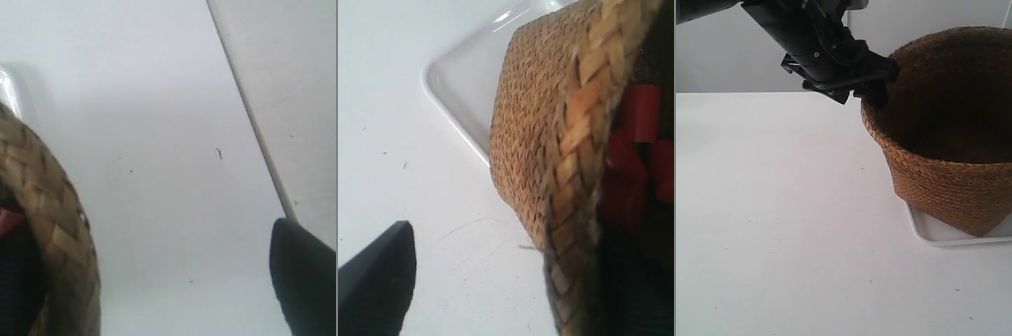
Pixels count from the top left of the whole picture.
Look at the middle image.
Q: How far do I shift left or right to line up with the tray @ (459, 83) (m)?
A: left by 0.037
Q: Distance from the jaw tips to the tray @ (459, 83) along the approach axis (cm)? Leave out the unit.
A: 26.9
